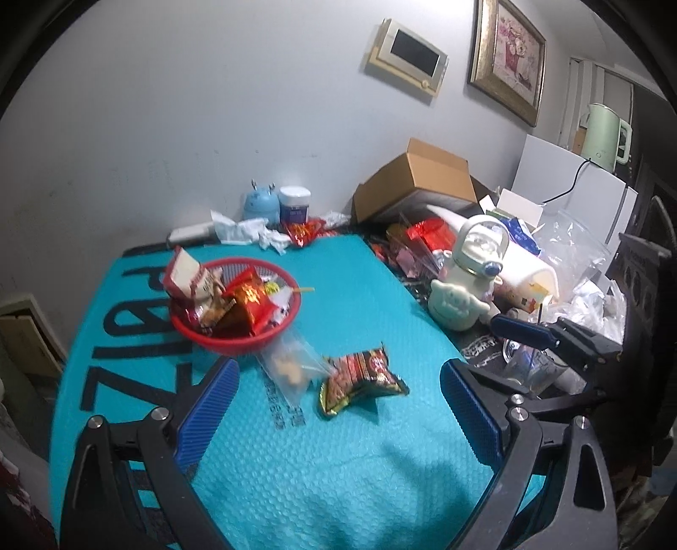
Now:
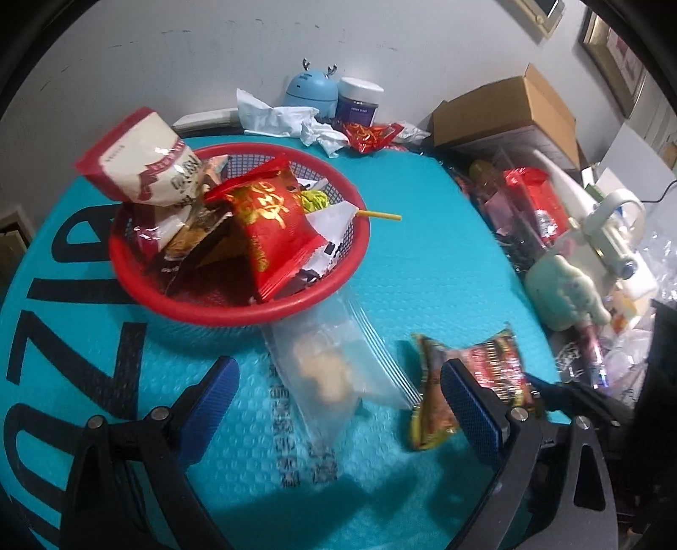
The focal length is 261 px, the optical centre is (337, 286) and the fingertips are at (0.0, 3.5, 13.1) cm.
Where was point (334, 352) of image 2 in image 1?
[294, 360]
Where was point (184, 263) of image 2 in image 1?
[215, 325]
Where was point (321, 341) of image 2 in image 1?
[287, 356]
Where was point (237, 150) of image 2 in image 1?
[224, 263]
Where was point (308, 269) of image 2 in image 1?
[273, 320]
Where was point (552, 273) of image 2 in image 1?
[438, 293]
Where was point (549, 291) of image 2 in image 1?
[438, 305]
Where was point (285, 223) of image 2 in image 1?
[260, 302]
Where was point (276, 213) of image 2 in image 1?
[255, 298]
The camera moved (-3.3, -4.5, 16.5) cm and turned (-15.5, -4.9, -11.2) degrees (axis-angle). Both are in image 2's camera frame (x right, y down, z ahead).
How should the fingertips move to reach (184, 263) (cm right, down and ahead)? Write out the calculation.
Same point in image 1: (215, 325)
Lens distortion: noticeable, but triangulation still works here
Without the rotation = (215, 325) rotated by (15.5, 4.9, 11.2) degrees = (242, 233)
Disparity in x = 242 - 184 = 58 px
Pixels from centre = 242 - 337 = -95 px
Depth = (focal length * move right - pixels from centre * move ahead) / disparity = (261 * (-3.3) - (-95) * 16.5) / 58 = (-861.3 - (-1567.5)) / 58 = 706.2 / 58 = 12.2 cm
Right of the camera ~ -8.2 cm
Down from the camera ~ -1.2 cm
From the fingertips = (right, down, depth) - fingertips = (-8.2, -1.2, 12.2) - (0.0, 3.5, 13.1) = (-8.2, -4.7, -0.9) cm
Between the fingers? no
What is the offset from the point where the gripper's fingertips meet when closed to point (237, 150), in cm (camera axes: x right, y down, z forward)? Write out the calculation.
Same point in image 1: (224, 263)
Lens distortion: too large to triangulate
Estimated depth ~ 19.8 cm
Right of the camera ~ -8.9 cm
Down from the camera ~ -12.1 cm
From the fingertips = (right, down, depth) - fingertips = (-8.9, -12.1, 19.8) - (0.0, 3.5, 13.1) = (-8.9, -15.6, 6.7) cm
Between the fingers? no
